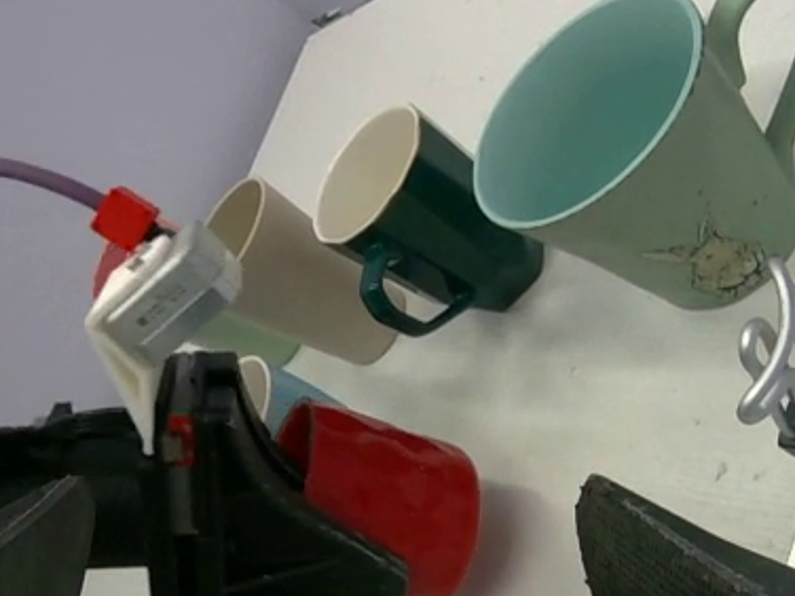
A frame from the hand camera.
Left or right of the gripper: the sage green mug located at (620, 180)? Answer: Right
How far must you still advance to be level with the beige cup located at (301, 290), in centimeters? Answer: Approximately 27.6cm
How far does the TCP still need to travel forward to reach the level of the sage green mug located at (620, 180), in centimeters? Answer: Approximately 14.9cm
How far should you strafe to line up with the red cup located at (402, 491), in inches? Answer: Right by 1.1in
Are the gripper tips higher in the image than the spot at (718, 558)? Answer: Yes
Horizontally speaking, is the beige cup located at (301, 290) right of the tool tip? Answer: No
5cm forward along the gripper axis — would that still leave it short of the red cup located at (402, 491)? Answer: Yes
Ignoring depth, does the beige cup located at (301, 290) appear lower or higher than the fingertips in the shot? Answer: Higher
